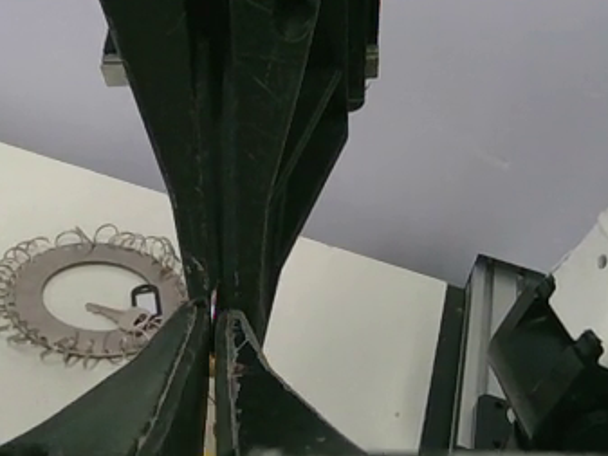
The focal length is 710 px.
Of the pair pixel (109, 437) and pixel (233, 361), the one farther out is pixel (233, 361).
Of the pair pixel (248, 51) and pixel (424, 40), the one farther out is pixel (424, 40).
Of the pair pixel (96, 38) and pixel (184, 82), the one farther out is pixel (96, 38).
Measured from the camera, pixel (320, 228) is 735 mm away.
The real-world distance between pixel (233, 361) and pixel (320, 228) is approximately 629 mm.
